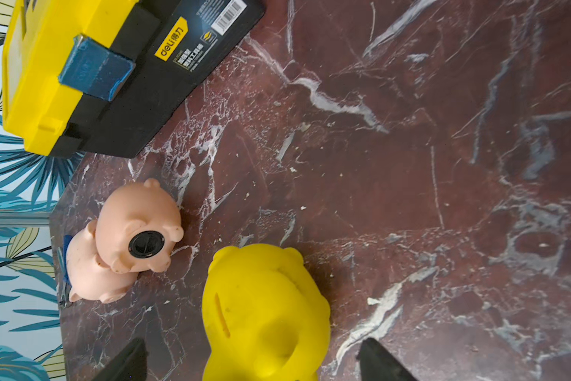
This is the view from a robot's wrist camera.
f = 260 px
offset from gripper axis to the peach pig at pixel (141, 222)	left 13.0 cm, down 6.3 cm
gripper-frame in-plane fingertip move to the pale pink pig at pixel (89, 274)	left 23.6 cm, down 16.3 cm
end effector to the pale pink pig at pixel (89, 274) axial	22.7 cm
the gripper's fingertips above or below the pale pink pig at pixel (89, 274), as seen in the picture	below
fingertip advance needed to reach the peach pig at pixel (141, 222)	19.7 cm
